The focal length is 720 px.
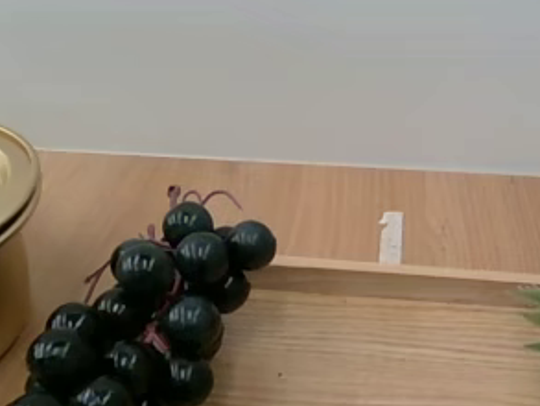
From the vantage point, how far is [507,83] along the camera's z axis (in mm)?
441

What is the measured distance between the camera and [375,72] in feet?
1.488

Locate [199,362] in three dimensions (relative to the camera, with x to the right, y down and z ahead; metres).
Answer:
(-0.025, 0.058, 0.263)

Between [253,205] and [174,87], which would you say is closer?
[253,205]

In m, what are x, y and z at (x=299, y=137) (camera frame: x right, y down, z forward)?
(0.020, -0.043, 0.486)

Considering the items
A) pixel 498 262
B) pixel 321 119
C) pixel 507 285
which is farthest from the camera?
pixel 321 119

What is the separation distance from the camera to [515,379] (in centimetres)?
29.1

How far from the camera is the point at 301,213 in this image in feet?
1.433

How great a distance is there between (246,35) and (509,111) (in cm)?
17.1

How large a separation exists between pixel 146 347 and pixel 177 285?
1.10 inches

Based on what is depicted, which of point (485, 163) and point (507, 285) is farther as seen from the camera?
point (485, 163)

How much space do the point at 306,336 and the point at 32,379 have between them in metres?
0.125

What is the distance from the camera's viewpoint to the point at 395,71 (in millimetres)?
450

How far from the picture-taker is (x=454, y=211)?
43.1 cm

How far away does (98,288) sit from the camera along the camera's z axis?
1.243ft

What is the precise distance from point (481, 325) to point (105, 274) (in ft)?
0.649

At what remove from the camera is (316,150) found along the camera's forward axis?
488 millimetres

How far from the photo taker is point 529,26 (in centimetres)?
42.1

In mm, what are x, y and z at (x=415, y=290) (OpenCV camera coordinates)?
(70, 42, 338)

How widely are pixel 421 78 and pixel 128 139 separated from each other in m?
0.202

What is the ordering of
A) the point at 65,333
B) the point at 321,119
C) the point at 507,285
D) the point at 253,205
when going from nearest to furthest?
the point at 65,333 < the point at 507,285 < the point at 253,205 < the point at 321,119

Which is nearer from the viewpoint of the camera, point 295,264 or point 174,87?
point 295,264

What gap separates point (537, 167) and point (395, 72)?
113 mm
